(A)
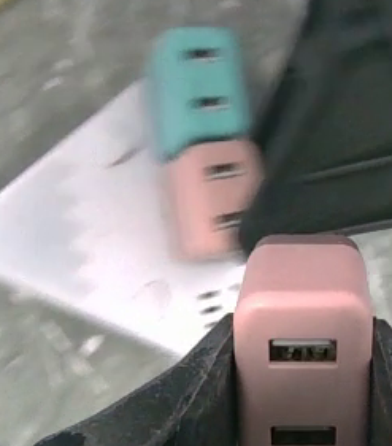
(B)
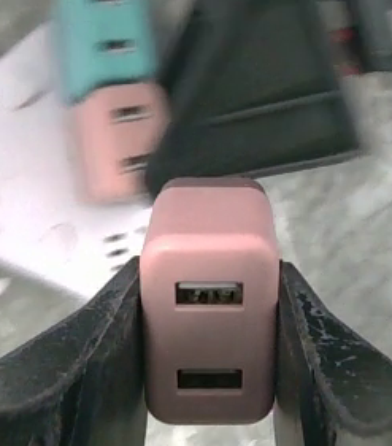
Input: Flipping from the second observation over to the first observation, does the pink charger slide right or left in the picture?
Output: right
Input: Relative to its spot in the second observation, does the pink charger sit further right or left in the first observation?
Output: right
